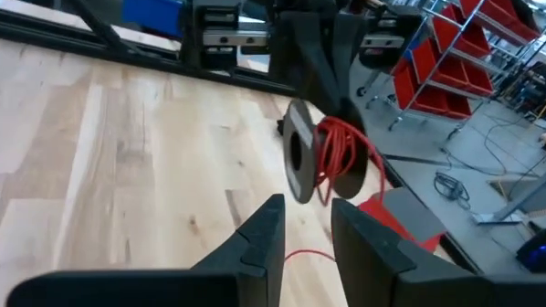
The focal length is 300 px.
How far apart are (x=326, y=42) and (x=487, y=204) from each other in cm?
298.6

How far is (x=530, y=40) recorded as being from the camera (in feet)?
9.228

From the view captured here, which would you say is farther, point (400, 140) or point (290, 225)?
point (400, 140)

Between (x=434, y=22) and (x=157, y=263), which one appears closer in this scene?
(x=157, y=263)

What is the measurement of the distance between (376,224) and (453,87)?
11.423 ft

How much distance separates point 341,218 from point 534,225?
3.414 m

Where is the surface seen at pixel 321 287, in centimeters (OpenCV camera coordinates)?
(5.8, 15.8, 34.3)

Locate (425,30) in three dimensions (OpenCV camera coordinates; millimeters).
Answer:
(1520, -1219, 2884)

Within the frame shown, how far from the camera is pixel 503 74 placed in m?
3.261

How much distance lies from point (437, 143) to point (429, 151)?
0.369 metres

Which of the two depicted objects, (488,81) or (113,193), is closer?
(113,193)

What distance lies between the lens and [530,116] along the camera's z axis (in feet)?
14.729

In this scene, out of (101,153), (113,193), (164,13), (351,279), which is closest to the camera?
(351,279)

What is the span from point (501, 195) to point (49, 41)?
11.515 ft

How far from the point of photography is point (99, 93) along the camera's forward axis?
47.5cm

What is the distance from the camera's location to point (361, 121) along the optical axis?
0.581ft

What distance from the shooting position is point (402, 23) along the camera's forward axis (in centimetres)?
24.9

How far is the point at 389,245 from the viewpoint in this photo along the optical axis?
0.224ft

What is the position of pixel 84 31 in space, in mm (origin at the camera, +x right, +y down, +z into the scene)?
(-356, -230, 568)

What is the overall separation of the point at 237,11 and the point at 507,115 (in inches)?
257.85

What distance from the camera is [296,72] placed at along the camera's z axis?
23.1 centimetres

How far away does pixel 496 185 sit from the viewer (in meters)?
2.942

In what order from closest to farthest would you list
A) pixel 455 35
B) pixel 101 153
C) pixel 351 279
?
pixel 351 279
pixel 101 153
pixel 455 35
